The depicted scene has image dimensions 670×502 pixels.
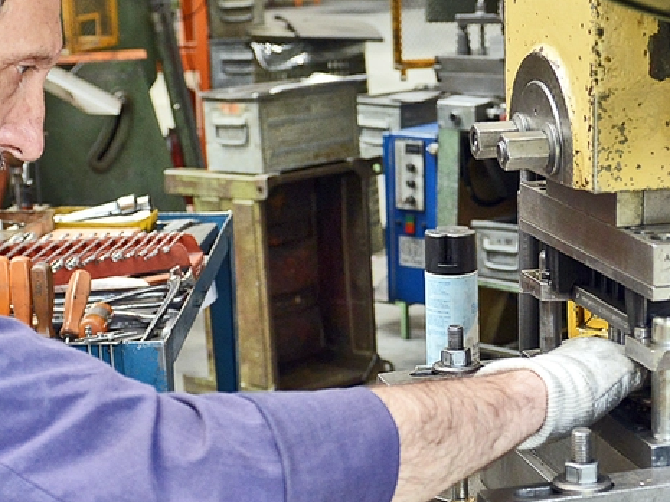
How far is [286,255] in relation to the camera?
3885 mm

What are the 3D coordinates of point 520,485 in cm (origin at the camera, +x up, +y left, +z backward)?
(-17, -13, -106)

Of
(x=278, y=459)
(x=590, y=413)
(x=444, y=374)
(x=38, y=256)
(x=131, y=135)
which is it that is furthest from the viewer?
(x=131, y=135)

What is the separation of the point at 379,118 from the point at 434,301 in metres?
2.69

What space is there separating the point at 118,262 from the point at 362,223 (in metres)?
1.53

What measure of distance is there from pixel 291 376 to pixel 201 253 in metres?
1.32

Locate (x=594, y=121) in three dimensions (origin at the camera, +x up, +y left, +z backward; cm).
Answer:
(9, -18, -101)

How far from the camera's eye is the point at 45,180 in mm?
4917

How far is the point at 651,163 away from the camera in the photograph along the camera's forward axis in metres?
1.03

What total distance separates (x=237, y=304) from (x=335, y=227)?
21.0 inches

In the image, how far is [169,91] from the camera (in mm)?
4785

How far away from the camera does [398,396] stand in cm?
97

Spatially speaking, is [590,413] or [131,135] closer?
[590,413]

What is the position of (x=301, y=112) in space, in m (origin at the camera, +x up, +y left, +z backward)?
(0.33, 0.08, -3.62)

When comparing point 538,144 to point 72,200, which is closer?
point 538,144

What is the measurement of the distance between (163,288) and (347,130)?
58.2 inches

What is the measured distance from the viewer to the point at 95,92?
166 inches

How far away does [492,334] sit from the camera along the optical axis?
11.9 feet

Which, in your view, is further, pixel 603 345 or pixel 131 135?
pixel 131 135

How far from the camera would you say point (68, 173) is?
488 centimetres

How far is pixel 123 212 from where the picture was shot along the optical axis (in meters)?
2.87

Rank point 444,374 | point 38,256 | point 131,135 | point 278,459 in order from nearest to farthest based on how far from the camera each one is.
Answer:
point 278,459
point 444,374
point 38,256
point 131,135

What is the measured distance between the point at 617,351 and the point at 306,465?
0.30 m
